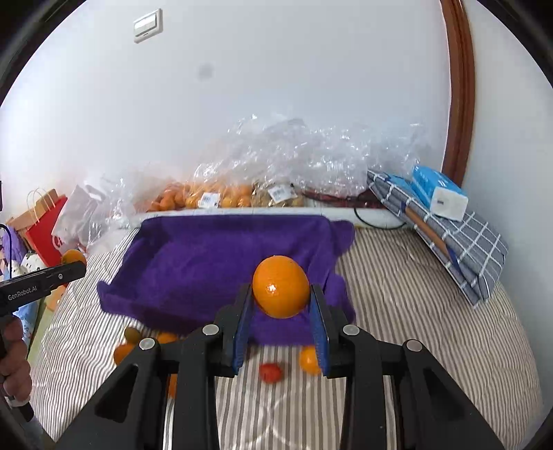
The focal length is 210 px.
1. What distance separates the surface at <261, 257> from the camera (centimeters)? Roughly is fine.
I'd estimate 33 centimeters.
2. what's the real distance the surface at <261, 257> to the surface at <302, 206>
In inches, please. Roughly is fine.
About 6 inches apart.
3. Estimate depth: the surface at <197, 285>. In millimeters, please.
Close to 293 millimeters.
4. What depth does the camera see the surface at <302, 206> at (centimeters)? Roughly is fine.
Close to 42 centimeters.
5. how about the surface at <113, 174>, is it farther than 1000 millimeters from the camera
No
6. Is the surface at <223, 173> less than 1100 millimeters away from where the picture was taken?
Yes
